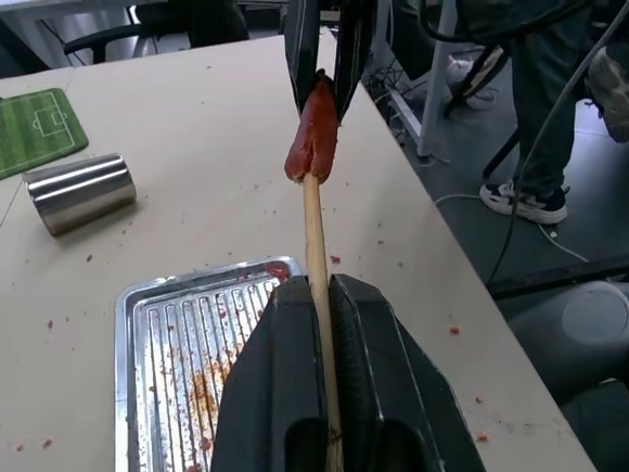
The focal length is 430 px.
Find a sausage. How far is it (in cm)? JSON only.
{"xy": [311, 131], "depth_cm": 15.4}
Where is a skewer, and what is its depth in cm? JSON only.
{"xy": [316, 250], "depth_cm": 10.4}
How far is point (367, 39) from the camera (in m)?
0.19
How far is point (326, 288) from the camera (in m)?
0.09
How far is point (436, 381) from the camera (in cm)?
6.5
